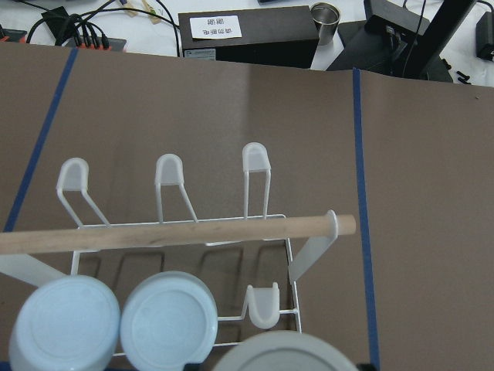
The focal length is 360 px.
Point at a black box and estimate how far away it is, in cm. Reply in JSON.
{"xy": [280, 36], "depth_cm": 58.5}
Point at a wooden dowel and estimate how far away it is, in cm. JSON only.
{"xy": [181, 233], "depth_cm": 22.1}
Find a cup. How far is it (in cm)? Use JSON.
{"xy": [325, 13], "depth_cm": 62.9}
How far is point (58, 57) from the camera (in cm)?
49.1
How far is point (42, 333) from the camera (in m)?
0.203
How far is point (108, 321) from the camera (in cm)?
21.8
